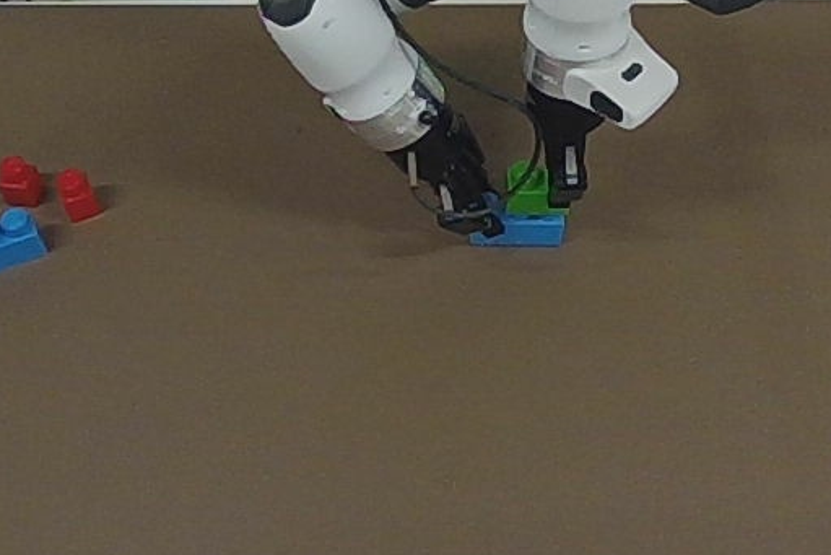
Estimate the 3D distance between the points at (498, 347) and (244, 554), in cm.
30.0
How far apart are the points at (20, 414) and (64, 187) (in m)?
0.235
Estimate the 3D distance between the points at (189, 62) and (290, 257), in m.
0.303
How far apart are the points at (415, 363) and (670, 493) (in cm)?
26.2
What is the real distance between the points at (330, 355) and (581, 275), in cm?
26.7
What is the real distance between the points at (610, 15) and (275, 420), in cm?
47.5
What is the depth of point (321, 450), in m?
0.908
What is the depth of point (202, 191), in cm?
107.4
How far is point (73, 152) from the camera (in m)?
1.101
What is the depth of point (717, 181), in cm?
109.6
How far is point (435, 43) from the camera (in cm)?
121.0
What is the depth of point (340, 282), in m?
1.012
